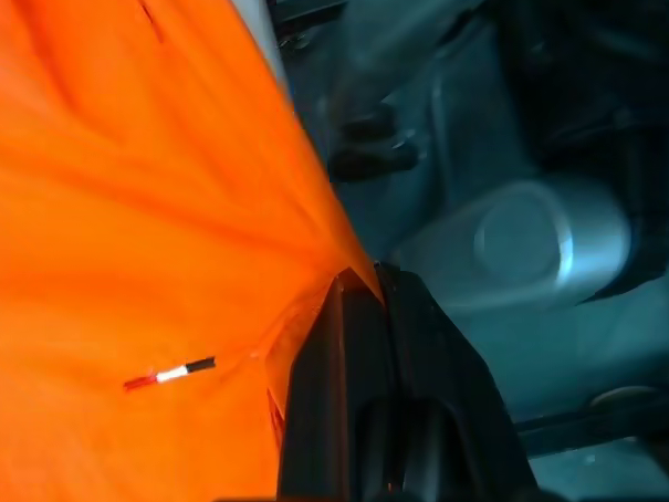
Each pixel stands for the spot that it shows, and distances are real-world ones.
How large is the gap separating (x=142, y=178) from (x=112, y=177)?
1.3cm

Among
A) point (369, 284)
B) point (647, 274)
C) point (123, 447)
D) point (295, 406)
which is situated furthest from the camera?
point (647, 274)

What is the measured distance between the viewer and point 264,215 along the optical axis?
0.338 feet

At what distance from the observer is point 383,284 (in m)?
0.084

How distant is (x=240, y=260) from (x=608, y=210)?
302 mm

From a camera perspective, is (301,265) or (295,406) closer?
(295,406)

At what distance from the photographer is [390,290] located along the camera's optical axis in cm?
8.2

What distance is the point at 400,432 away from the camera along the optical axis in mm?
65

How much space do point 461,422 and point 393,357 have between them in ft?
0.045

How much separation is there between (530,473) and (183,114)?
0.109 meters

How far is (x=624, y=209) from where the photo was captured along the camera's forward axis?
0.270 m

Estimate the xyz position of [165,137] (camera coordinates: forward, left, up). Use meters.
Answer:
(0.113, 0.044, 0.030)

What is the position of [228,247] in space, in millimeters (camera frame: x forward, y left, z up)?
(107, 26, 1)

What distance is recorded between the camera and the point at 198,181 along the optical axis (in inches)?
4.24

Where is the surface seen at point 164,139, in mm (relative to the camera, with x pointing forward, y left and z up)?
(113, 45, 29)

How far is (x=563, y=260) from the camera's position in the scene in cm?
34.0

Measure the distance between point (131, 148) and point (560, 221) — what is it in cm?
30.8

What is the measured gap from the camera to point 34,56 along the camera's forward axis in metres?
0.147

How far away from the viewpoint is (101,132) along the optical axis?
0.127 metres

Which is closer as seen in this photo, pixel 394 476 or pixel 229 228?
pixel 394 476

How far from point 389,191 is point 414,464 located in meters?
0.619

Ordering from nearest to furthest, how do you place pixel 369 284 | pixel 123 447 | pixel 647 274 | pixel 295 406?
pixel 295 406, pixel 369 284, pixel 123 447, pixel 647 274
